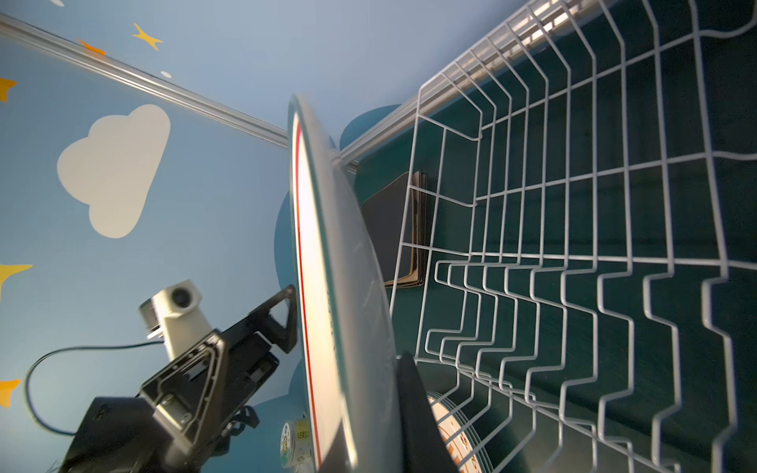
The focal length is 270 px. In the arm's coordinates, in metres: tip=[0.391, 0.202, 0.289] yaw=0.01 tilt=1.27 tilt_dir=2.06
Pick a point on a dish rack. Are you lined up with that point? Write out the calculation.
Dish rack: at (582, 329)
Spot straight below the gripper: (643, 375)
Gap right in the picture ~ -0.033 m
Gap up in the picture ~ 0.039 m
Picture right, in the arm's axes = (cos(yaw), sin(yaw)) = (cos(0.01), sin(0.01)) = (1.000, 0.010)
Picture up, in the arm's axes = (-sin(yaw), cos(yaw)) = (-0.010, 1.000)
Move = gap right * picture right + gap up * picture up = -0.033 * (1.000, 0.010) + 0.039 * (-0.010, 1.000) = (-0.033, 0.039) m
New position = tip + move = (0.391, 0.202) + (-0.033, 0.039) = (0.358, 0.241) m
Distance to move = sqrt((-0.033)**2 + 0.039**2) = 0.051 m
Lined up (within 0.02 m)? 0.051 >= 0.02, so no
